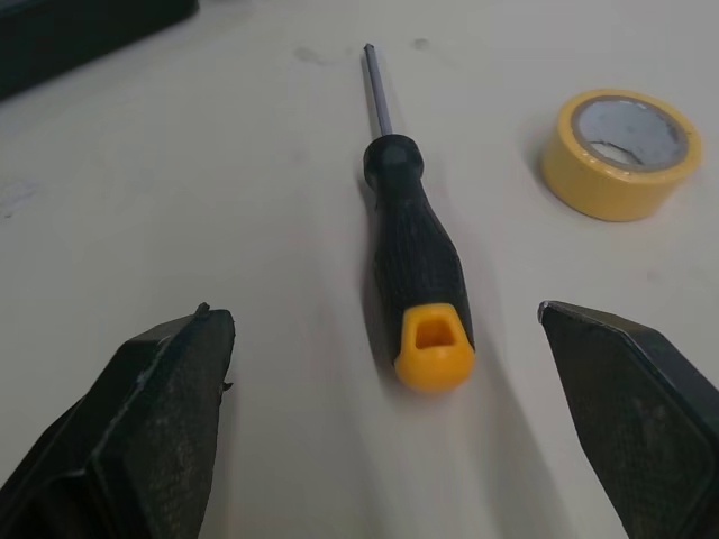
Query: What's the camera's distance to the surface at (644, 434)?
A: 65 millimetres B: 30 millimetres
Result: A
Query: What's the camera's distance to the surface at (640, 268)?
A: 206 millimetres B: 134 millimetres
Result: B
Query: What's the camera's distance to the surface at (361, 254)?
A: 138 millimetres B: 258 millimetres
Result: A
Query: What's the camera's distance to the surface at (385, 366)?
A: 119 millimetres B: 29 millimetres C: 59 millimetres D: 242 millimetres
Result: A
